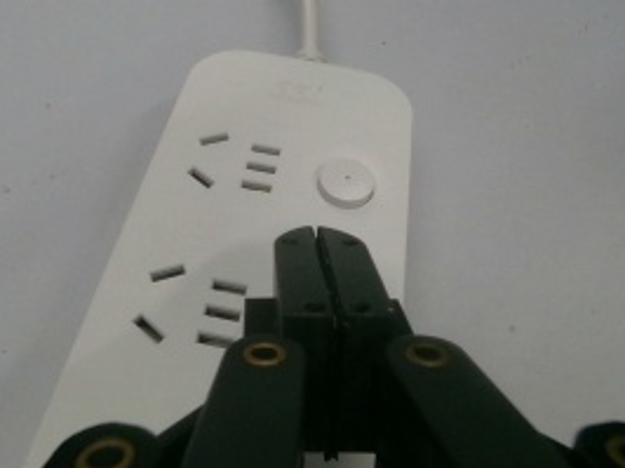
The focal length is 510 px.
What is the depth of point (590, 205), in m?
0.170
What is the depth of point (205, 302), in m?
0.108
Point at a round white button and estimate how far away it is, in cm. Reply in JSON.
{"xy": [348, 184], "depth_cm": 12.6}
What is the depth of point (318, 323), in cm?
7.7
